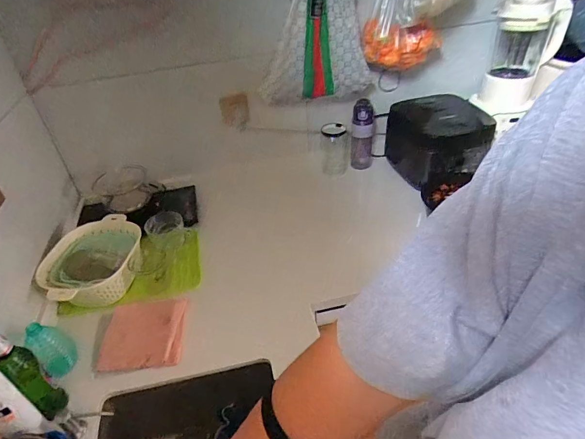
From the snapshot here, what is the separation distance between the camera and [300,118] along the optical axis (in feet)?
4.202

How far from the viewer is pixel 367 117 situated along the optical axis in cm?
132.4

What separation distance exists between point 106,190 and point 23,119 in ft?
0.959

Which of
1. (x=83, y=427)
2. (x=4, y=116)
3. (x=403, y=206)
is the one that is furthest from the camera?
(x=403, y=206)

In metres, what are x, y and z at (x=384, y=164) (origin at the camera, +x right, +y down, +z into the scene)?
(0.329, -0.196, 1.395)

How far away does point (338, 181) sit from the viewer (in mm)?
1460

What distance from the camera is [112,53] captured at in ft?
3.613

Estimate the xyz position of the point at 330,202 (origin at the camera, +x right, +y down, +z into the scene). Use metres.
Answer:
(0.150, -0.068, 1.542)

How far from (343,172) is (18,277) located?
3.441 ft

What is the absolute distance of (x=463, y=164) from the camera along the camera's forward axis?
117.5cm

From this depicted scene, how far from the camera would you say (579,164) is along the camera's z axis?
0.224 metres

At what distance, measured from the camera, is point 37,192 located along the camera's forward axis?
1138 mm

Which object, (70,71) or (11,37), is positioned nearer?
(11,37)

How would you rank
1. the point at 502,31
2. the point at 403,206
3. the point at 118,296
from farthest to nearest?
1. the point at 403,206
2. the point at 502,31
3. the point at 118,296

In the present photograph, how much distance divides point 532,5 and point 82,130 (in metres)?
1.463

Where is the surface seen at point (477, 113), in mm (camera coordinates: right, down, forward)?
(601, -344, 1283)

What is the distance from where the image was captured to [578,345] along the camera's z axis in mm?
216

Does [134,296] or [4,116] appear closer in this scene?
[134,296]

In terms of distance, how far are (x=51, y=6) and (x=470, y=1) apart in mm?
1157

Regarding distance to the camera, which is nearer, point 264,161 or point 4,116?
point 4,116

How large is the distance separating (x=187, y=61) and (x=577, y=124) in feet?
3.989

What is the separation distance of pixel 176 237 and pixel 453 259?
0.943m

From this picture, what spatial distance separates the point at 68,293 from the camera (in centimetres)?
84.9
